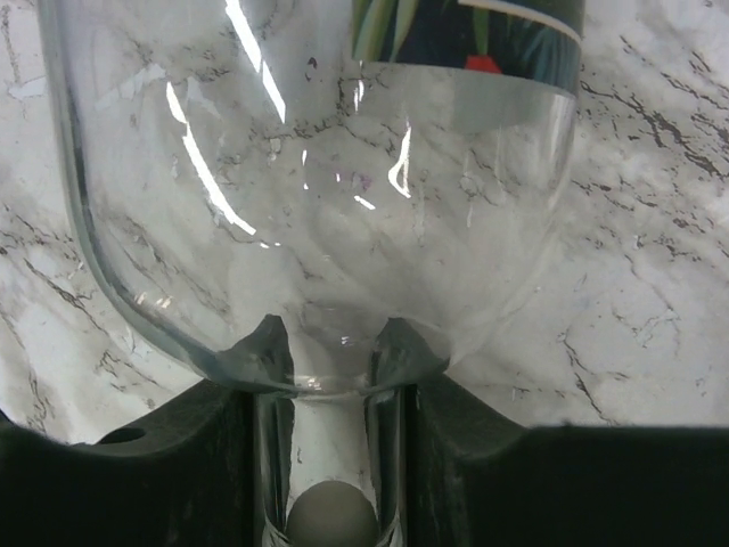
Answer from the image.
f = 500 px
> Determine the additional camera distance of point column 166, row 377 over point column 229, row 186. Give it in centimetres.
Roughly 3.5 cm farther from the camera.
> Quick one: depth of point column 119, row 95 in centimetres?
It's about 15.8 cm away.
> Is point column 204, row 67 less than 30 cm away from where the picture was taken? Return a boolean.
true
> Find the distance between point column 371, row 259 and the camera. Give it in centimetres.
The depth is 13.9 cm.
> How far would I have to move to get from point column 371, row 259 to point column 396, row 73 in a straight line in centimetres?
It's about 5.0 cm.
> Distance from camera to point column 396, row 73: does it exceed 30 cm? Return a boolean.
false
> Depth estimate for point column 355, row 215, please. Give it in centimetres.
Its depth is about 14.0 cm.
